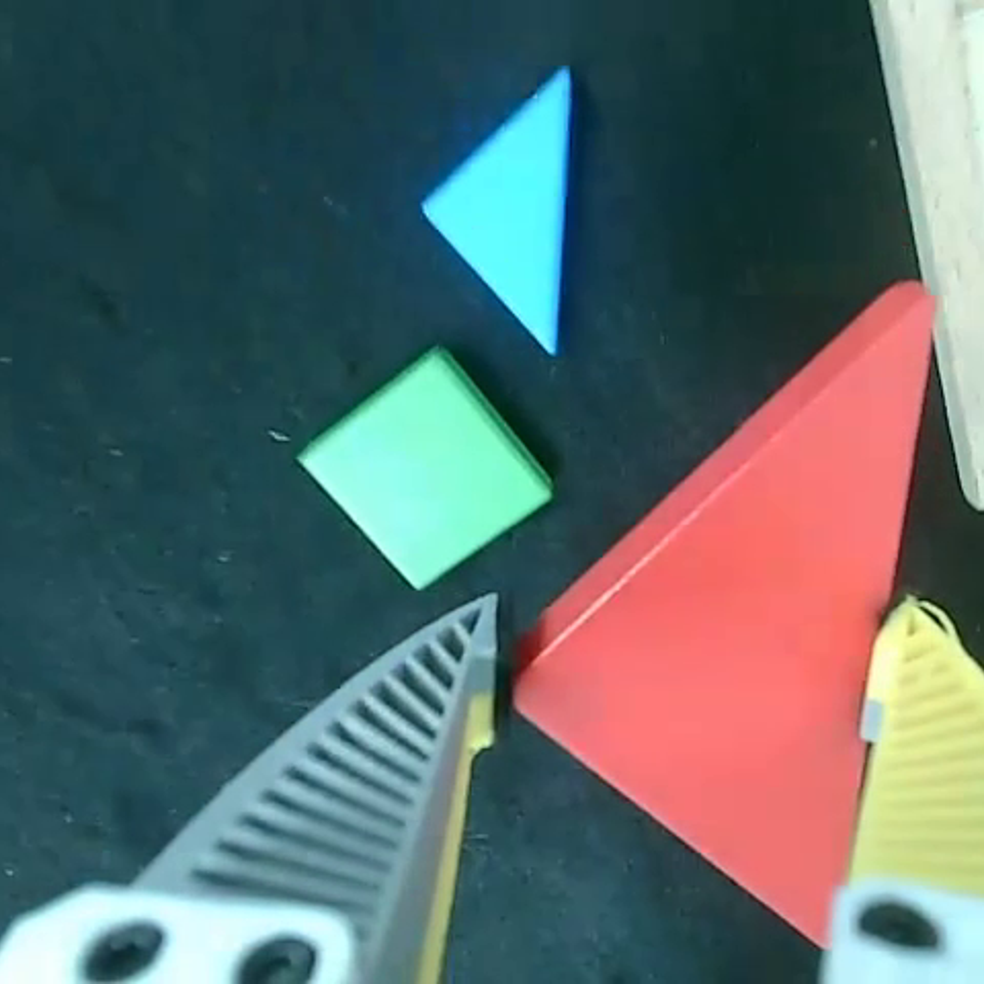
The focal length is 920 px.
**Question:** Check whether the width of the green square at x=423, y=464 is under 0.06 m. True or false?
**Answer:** true

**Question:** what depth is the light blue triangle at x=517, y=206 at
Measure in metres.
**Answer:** Approximately 0.159 m.

